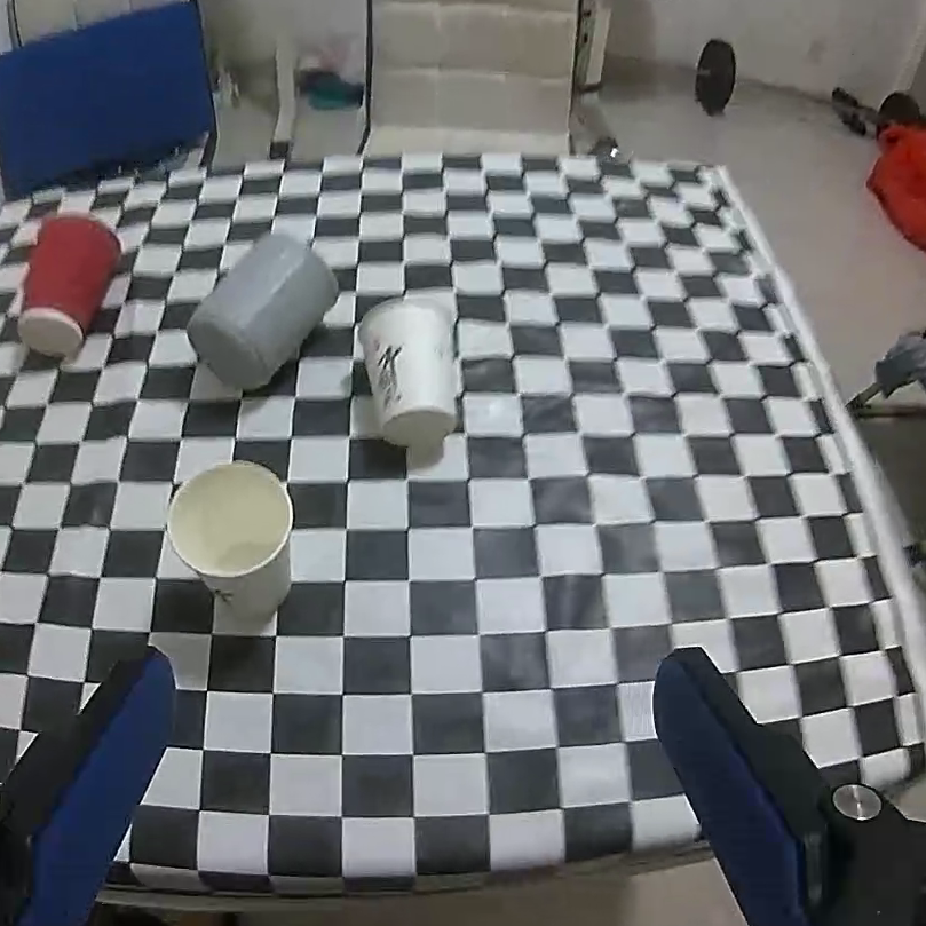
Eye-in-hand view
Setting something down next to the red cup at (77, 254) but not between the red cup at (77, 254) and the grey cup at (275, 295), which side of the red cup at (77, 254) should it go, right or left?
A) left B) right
A) left
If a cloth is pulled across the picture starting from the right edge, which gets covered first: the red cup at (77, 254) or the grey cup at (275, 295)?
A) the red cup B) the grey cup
B) the grey cup
